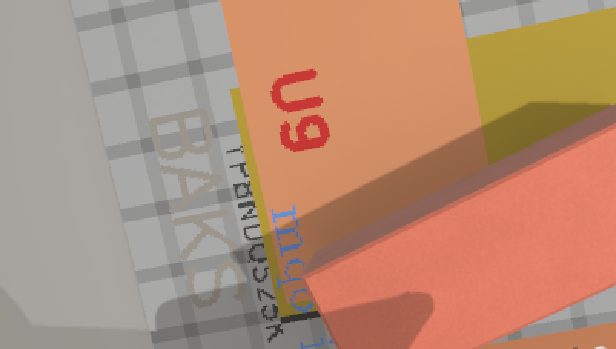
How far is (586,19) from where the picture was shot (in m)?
0.210

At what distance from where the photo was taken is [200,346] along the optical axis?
228 mm

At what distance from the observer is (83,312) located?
232 millimetres

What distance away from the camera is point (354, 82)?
21.7 centimetres

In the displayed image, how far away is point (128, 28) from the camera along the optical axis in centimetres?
22.3

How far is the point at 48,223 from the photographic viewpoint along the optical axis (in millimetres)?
231

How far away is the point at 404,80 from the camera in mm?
216

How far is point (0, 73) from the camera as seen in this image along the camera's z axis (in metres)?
0.229

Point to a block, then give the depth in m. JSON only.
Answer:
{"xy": [506, 248], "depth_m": 0.182}
